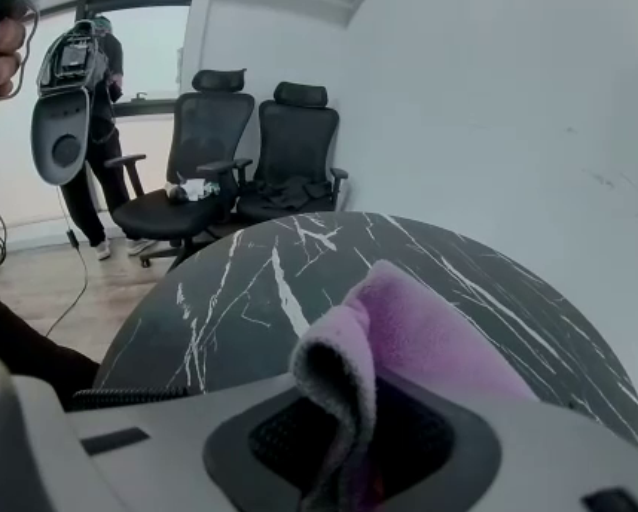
- Please report the distance between the lens and the point at (x=321, y=113).
- roughly 128.4 centimeters
- Compute the norm of the vector from the point at (x=311, y=259) to the point at (x=321, y=113).
- roughly 129.1 centimeters
- Depth reading at the point at (x=469, y=219)?
- roughly 61.0 centimeters
- Is the gap between the camera and the point at (x=540, y=384) smaller than 43 centimeters? Write 1 for yes and 0 for no.
- 1
